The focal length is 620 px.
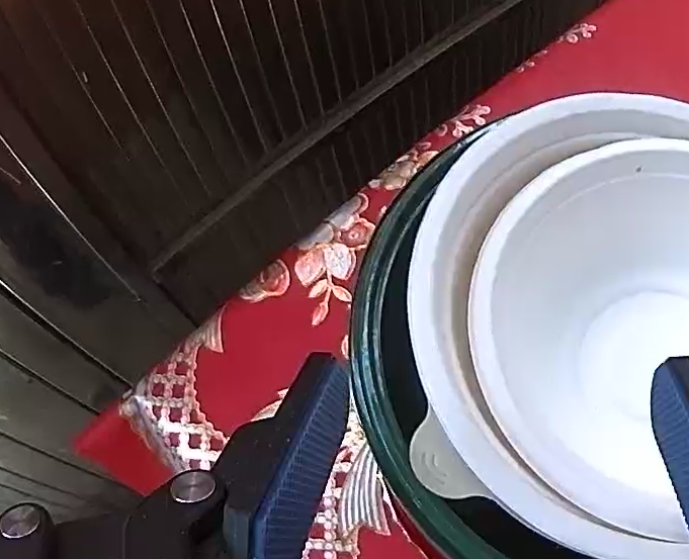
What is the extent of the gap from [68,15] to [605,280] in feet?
1.127

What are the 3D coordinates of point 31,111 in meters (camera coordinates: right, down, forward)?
(-0.214, -0.102, 0.369)

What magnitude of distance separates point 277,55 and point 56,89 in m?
0.189

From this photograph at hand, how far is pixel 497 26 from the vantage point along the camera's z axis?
0.651 metres

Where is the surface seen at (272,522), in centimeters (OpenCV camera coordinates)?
(-1.1, 3.4, 8.3)

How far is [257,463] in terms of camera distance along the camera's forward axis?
0.092 metres

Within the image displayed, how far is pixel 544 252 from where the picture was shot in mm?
189

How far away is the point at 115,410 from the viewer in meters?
0.271

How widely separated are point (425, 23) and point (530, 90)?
320 millimetres

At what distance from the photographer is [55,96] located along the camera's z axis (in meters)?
0.375

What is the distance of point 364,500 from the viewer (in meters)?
0.223

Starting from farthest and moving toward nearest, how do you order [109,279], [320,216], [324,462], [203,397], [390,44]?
[320,216], [390,44], [109,279], [203,397], [324,462]

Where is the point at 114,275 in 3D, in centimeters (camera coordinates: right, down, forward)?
(-19.8, 0.0, 50.9)

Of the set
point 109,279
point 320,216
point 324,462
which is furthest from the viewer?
point 320,216

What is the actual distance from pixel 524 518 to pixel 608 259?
0.341ft

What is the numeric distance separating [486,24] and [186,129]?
0.354 metres

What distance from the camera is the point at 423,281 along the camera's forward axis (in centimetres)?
16.6

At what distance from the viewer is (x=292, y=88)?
0.525 meters

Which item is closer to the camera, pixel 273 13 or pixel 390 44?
pixel 273 13

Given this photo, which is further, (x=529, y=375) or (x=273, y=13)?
(x=273, y=13)

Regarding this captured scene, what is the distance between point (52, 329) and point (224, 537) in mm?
476

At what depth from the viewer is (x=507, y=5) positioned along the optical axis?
2.070 ft

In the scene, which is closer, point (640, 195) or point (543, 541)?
point (543, 541)
